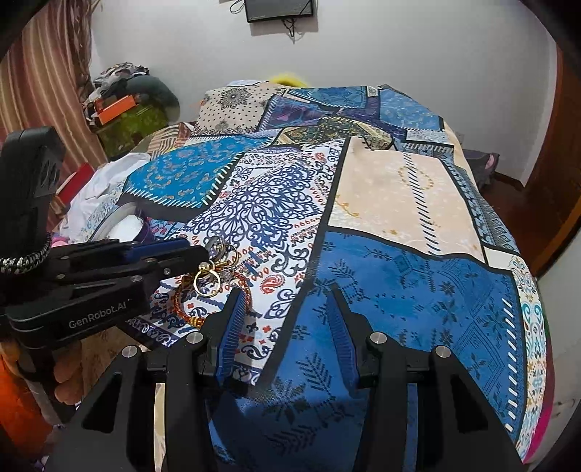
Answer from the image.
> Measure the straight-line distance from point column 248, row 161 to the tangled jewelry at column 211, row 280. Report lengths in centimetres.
I get 22.2 cm.
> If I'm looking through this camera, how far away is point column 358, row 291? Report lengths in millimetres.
Point column 358, row 291 sits about 132 mm away.
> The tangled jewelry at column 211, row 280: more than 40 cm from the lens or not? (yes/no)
No.
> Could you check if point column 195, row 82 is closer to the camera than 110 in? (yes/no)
Yes.
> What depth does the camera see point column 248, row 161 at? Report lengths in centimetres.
It's roughly 32.3 cm from the lens.
